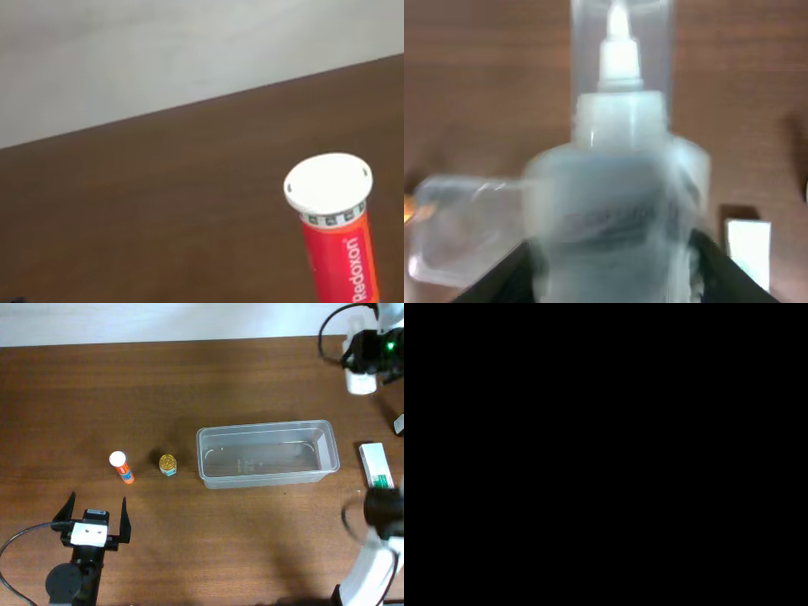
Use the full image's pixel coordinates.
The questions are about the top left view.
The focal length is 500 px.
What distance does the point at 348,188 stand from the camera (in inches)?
6.74

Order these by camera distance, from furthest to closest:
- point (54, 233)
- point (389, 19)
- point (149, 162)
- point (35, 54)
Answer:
point (35, 54) → point (389, 19) → point (149, 162) → point (54, 233)

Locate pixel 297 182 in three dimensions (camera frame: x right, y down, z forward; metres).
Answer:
(0.035, 0.011, 0.182)

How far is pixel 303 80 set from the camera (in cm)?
60.2

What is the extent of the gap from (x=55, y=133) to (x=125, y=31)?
0.535 ft

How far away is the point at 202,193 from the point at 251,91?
206 millimetres

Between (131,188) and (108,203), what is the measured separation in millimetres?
27

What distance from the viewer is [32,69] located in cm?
62.2

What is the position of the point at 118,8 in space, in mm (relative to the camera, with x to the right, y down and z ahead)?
(-90, -161, 580)

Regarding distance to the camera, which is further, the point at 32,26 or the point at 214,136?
the point at 32,26

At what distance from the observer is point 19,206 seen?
53.1 cm

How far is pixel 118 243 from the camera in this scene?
1.402 ft

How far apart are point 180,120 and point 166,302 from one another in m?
0.286

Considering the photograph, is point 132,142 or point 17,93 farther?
point 17,93

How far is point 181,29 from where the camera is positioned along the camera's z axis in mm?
588

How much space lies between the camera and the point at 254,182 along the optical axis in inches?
17.47

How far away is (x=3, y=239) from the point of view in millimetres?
487

